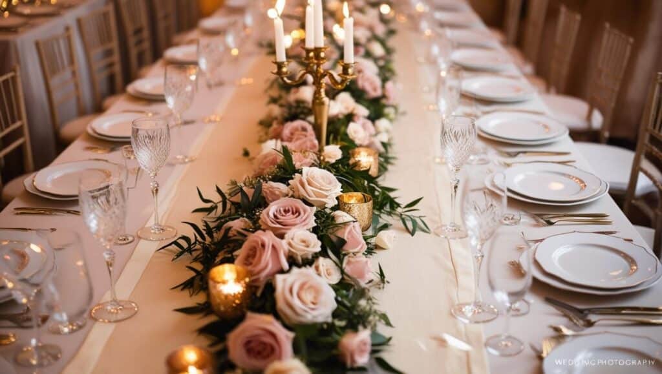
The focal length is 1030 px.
How long is the white dinner plate at (525, 198)? (Unit: feet) Answer in a sentence.

End to end, the white dinner plate at (525, 198) spans about 0.9 feet.

Could you estimate how far the gold candelabra is from the camera? (Unit: feet) Answer in a sentence.

Relative to the camera, the gold candelabra sits at a depth of 7.8 feet.

Grasp planning: width of the gold candelabra? (Unit: feet) Answer in a sentence.

In reality, the gold candelabra is 0.7 feet wide.

